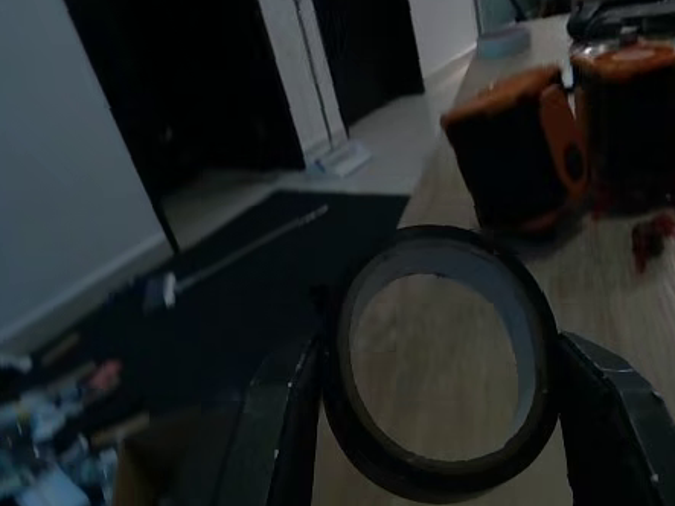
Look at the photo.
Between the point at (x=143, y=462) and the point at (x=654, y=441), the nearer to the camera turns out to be the point at (x=654, y=441).
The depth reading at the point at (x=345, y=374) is 0.101 m.
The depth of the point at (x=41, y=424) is 1.407 m.
